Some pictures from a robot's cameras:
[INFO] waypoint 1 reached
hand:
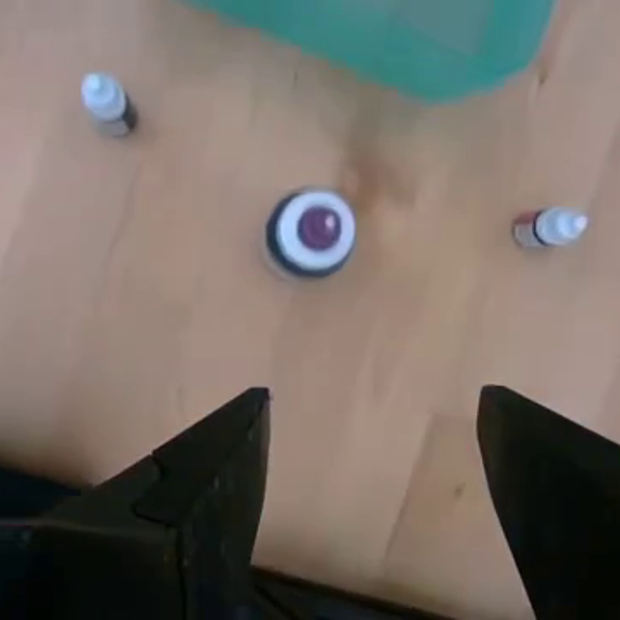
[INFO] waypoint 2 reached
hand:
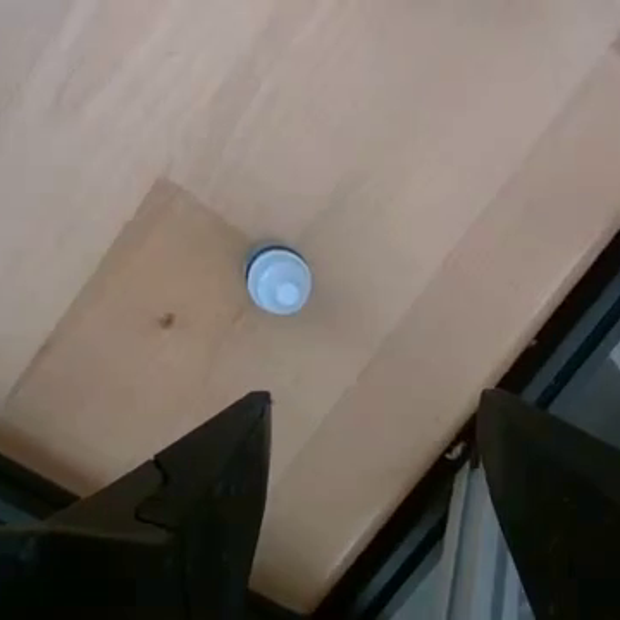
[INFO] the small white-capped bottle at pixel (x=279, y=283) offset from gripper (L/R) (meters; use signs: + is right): -0.018
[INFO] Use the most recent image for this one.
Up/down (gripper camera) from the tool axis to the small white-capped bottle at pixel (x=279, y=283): up
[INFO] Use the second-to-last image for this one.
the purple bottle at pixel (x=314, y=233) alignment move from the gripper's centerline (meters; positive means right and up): -0.007, 0.004
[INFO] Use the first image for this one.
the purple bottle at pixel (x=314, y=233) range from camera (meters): 0.253
